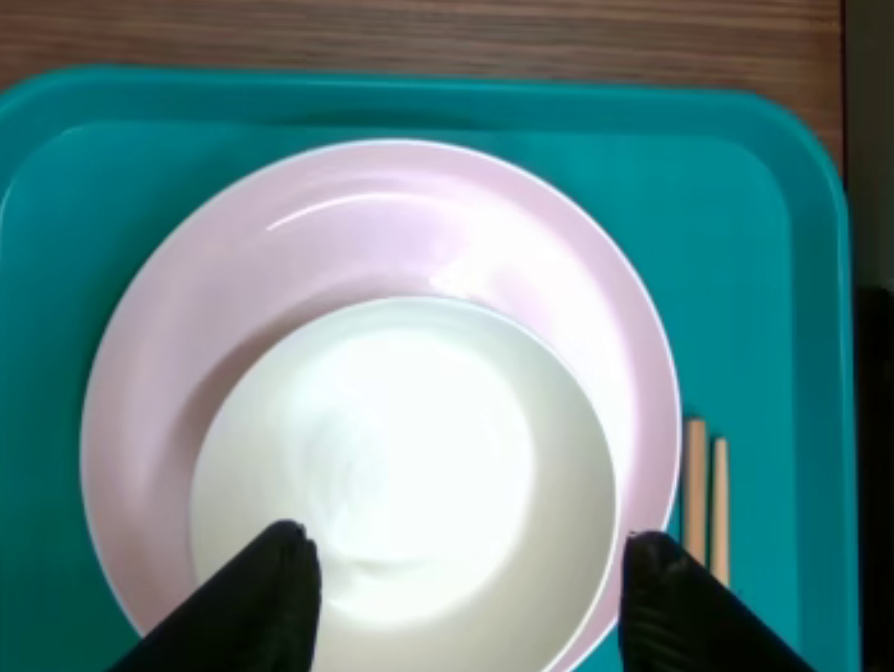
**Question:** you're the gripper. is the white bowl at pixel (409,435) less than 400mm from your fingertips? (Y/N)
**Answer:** Y

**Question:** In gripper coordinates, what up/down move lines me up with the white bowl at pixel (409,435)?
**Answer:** down: 96mm

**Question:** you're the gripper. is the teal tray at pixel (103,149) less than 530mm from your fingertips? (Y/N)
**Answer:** Y

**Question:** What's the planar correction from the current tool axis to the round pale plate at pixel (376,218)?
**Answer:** left: 30mm, down: 31mm

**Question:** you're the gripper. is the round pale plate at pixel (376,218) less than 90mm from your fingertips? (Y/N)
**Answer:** N

